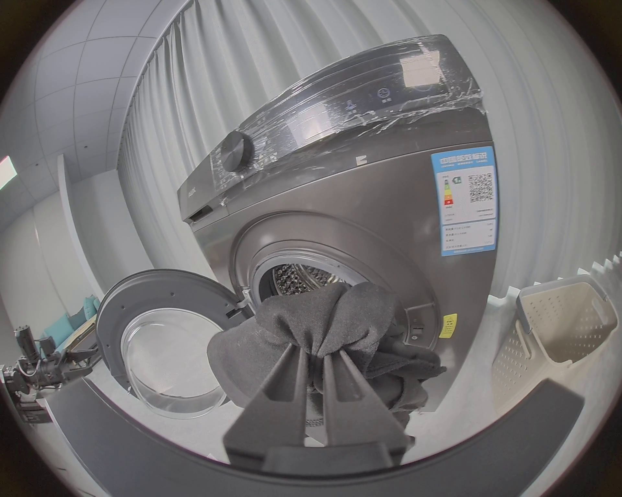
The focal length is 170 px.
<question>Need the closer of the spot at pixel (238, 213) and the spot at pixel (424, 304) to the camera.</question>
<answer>the spot at pixel (424, 304)</answer>
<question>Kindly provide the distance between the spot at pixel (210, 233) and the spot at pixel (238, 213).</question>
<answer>13.8 centimeters</answer>
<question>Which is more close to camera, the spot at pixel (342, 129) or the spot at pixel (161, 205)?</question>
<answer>the spot at pixel (342, 129)</answer>
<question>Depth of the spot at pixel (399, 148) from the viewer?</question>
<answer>13.8 centimeters</answer>
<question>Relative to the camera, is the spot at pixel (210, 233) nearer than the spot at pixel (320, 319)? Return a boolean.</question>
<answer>false</answer>
